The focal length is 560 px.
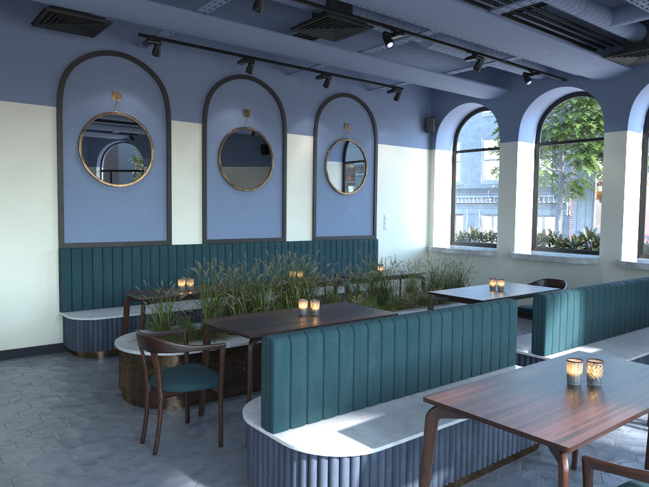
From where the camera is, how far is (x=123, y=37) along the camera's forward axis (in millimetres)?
6474

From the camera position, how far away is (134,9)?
5122mm

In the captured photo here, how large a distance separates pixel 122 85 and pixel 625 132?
633 cm

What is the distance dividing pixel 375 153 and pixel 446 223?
2.05 m

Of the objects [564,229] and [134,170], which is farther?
[564,229]

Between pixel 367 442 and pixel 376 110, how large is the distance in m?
6.99

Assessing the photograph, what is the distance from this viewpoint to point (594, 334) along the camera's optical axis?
5.02 m

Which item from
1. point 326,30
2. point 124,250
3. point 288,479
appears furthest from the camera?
point 124,250

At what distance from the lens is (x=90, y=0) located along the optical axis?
4.90 metres

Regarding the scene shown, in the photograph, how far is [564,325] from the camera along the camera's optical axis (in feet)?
15.3

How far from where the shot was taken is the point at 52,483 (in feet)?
10.7

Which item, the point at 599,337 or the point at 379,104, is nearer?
the point at 599,337

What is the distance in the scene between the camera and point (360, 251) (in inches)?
349

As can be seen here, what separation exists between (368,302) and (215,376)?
254 cm

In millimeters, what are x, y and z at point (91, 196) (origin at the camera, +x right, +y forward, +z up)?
(-2632, 6351, 526)

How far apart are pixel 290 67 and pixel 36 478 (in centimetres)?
615

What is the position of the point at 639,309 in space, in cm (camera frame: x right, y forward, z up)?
(312, 557, -65)

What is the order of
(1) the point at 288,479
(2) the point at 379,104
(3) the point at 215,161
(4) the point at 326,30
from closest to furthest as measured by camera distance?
(1) the point at 288,479, (4) the point at 326,30, (3) the point at 215,161, (2) the point at 379,104

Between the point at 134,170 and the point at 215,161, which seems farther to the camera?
the point at 215,161

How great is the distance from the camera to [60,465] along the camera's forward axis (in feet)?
11.5

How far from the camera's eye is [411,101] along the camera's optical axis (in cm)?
951

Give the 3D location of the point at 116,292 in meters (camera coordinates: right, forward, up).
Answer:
(-2.41, 6.51, -0.57)

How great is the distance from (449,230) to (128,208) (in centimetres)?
579
